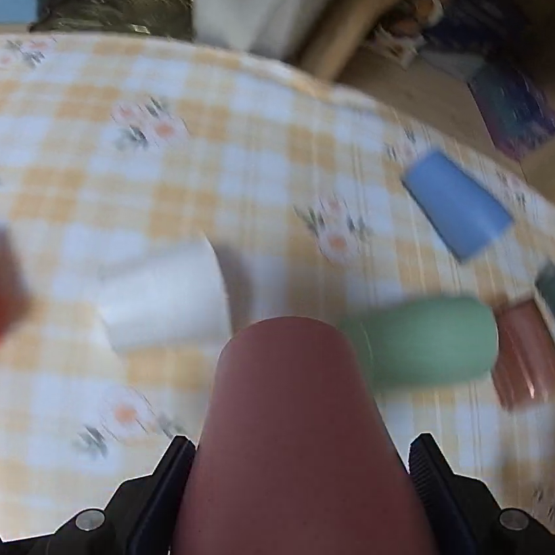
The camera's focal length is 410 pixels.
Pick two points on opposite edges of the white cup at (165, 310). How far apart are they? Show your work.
Real span ≈ 5.0 cm
Edges: (148, 255), (176, 344)
Span in pixels = √((176 − 148)² + (344 − 255)²) = 93 px
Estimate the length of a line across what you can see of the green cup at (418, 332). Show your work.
Real span ≈ 5.9 cm
Edges: (414, 300), (425, 386)
Span in pixels = √((425 − 414)² + (386 − 300)²) = 87 px
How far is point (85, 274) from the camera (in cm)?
23.3
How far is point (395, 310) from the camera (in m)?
0.261
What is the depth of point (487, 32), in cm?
50.1
